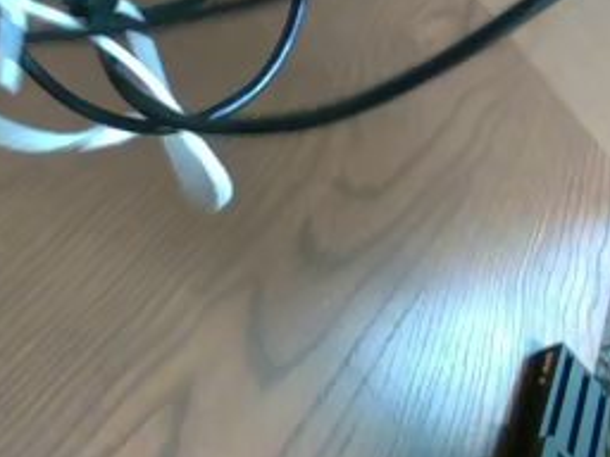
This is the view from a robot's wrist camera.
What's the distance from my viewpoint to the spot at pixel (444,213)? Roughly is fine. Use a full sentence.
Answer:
By my estimate, the spot at pixel (444,213) is 0.63 m from the camera.
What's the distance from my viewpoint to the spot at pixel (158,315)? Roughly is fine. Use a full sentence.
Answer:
The distance from the camera to the spot at pixel (158,315) is 0.39 m.
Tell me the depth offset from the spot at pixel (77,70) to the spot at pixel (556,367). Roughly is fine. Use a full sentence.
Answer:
The camera's distance to the spot at pixel (556,367) is greater than its distance to the spot at pixel (77,70) by 0.17 m.
